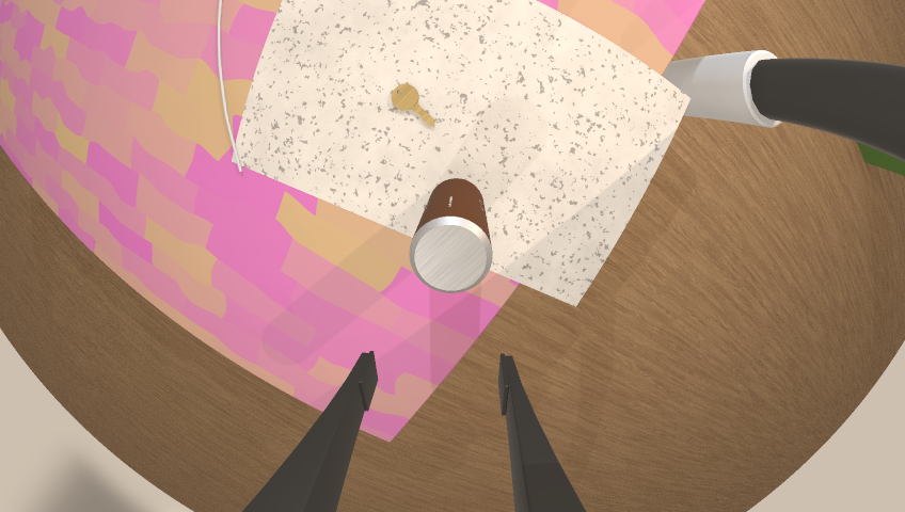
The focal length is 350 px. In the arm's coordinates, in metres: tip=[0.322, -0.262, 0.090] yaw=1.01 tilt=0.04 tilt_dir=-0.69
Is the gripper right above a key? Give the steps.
Key: pixel (410, 101)
Going straight down, the gripper lands at: (449, 259)
Offset right in the image ≈ -0.041 m
Offset up in the image ≈ 0.101 m
Image right, in the arm's axes = (cos(yaw), sin(yaw)) = (cos(1.01), sin(1.01)) = (0.532, 0.847)
Image up, in the arm's axes = (-sin(yaw), cos(yaw)) = (-0.847, 0.532)
Move = offset right * image right + offset up * image up = -0.041 * (0.532, 0.847) + 0.101 * (-0.847, 0.532) = (-0.107, 0.019) m
Goal = tip + move = (0.322, -0.262) + (-0.107, 0.019) = (0.215, -0.243) m
Distance to move = sqrt((-0.107)^2 + 0.019^2) = 0.109 m
Lined up (within 0.02 m)? 0.109 >= 0.02, so no
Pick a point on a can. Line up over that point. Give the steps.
Can: pixel (453, 239)
Going straight down, the gripper lands at: (449, 259)
Offset right in the image ≈ 0.002 m
Offset up in the image ≈ 0.013 m
Image right, in the arm's axes = (cos(yaw), sin(yaw)) = (cos(1.01), sin(1.01)) = (0.532, 0.847)
Image up, in the arm's axes = (-sin(yaw), cos(yaw)) = (-0.847, 0.532)
Move = offset right * image right + offset up * image up = 0.002 * (0.532, 0.847) + 0.013 * (-0.847, 0.532) = (-0.010, 0.009) m
Goal = tip + move = (0.322, -0.262) + (-0.010, 0.009) = (0.312, -0.253) m
Distance to move = sqrt((-0.010)^2 + 0.009^2) = 0.013 m
Lined up before moving (within 0.02 m)? 0.013 < 0.02, so yes
